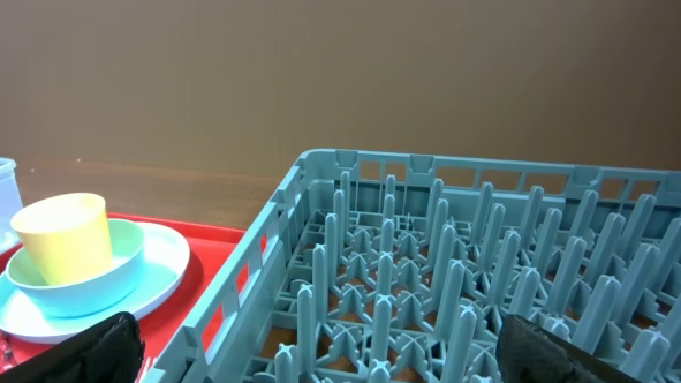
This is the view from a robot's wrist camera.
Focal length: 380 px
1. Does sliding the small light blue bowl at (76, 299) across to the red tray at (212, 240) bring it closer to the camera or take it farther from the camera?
farther
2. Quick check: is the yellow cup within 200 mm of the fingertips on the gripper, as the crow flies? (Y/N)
N
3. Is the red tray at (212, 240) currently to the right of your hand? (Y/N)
N
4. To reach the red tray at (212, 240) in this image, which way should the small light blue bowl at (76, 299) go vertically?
up
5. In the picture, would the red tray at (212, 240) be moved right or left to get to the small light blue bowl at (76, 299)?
left
